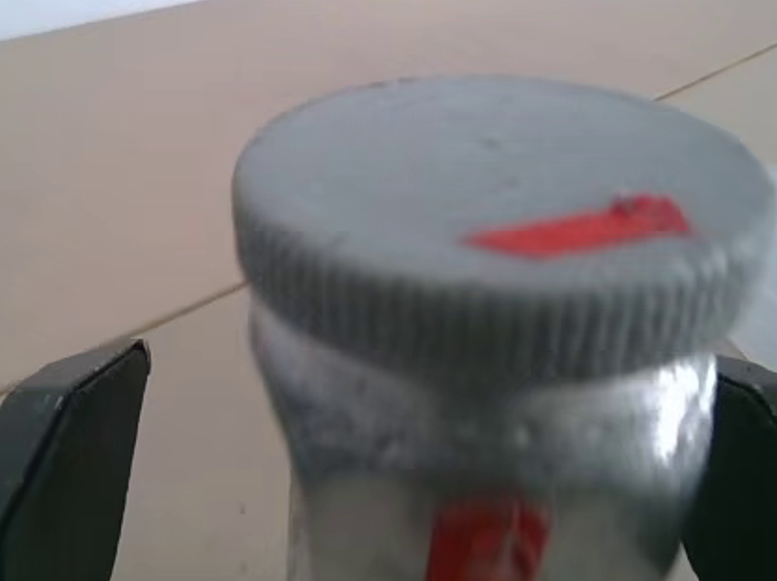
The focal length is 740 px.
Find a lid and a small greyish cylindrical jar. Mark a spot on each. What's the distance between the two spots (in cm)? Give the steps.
Lid: at (485, 226), depth ≈ 5.6 cm
Small greyish cylindrical jar: at (535, 343), depth ≈ 5.3 cm
Offset in the image plane ≈ 0.9 cm
Depth offset = 5.6 - 5.3 = 0.3 cm
Straight-line distance = √(offset in the image plane² + depth offset²) = √(0.9² + 0.3²) = 0.9 cm
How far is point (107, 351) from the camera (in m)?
0.090
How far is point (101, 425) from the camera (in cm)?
8.0
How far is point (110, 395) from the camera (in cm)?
8.4
